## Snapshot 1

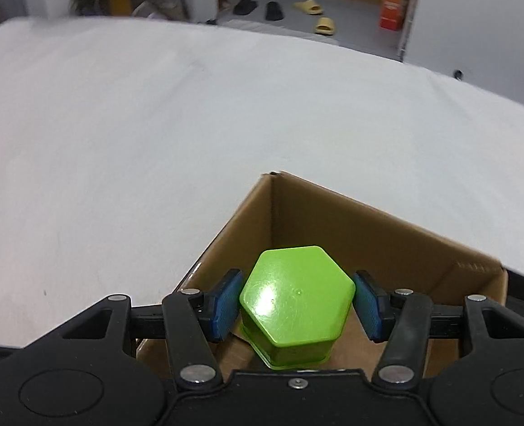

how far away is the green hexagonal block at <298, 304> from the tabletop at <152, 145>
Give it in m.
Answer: The direct distance between the tabletop at <152, 145> and the green hexagonal block at <298, 304> works out to 0.314 meters.
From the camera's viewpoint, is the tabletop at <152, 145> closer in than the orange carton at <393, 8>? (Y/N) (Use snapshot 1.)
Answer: Y
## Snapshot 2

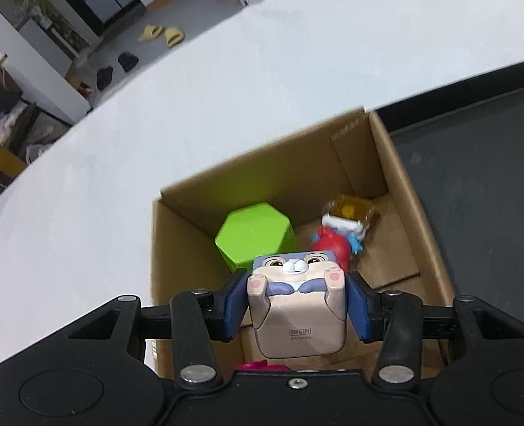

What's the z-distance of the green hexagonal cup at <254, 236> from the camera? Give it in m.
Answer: The range from the camera to the green hexagonal cup at <254, 236> is 0.227 meters.
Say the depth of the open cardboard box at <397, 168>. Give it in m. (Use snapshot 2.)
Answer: The open cardboard box at <397, 168> sits 0.163 meters from the camera.
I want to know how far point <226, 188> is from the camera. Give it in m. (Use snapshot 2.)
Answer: The camera's distance to point <226, 188> comes out to 0.235 meters.
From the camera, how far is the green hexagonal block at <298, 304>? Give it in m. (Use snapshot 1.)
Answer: Relative to the camera, the green hexagonal block at <298, 304> sits at a depth of 0.119 meters.
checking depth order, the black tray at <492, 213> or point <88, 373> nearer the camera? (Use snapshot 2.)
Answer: For the black tray at <492, 213> versus point <88, 373>, closer to the camera is point <88, 373>.
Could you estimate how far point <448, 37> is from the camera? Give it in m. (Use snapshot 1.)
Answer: In camera coordinates, point <448, 37> has a depth of 1.190 meters.
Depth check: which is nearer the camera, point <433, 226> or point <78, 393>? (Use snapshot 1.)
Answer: Between point <433, 226> and point <78, 393>, the one that comes first in depth is point <78, 393>.
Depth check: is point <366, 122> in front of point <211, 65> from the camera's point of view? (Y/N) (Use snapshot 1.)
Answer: Y
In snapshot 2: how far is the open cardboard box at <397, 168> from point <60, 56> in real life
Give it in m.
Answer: A string stretched from point <60, 56> to the open cardboard box at <397, 168> would measure 3.452 meters.
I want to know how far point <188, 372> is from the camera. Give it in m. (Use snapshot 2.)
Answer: The depth of point <188, 372> is 0.060 meters.
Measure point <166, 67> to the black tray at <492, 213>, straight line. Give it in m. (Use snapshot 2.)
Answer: Point <166, 67> and the black tray at <492, 213> sit about 0.586 meters from each other.
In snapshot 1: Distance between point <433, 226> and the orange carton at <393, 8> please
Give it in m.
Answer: The 3D distance between point <433, 226> and the orange carton at <393, 8> comes to 2.012 meters.
